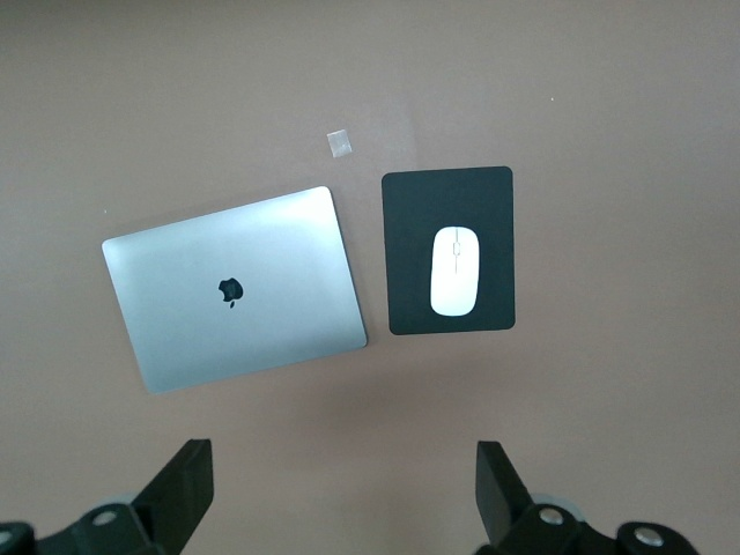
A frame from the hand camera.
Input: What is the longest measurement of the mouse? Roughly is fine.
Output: 113 mm.
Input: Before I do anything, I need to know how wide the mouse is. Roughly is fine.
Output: 58 mm.
